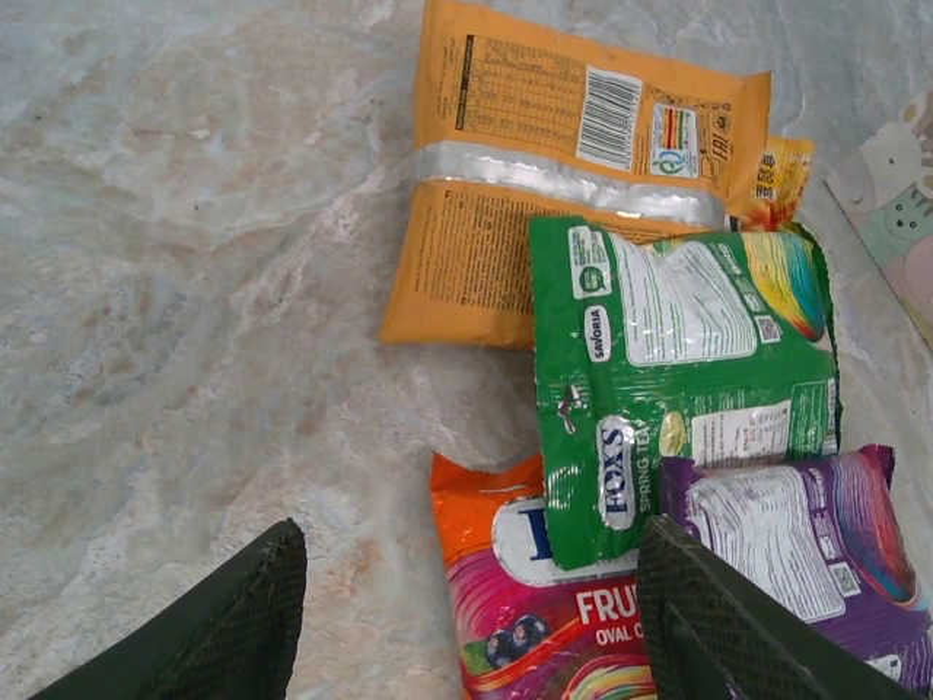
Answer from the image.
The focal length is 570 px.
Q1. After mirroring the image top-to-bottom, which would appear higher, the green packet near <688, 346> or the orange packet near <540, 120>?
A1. The green packet.

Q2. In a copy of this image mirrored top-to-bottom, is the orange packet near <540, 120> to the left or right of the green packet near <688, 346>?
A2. Left.

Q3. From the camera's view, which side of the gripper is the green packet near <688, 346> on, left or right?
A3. Right.

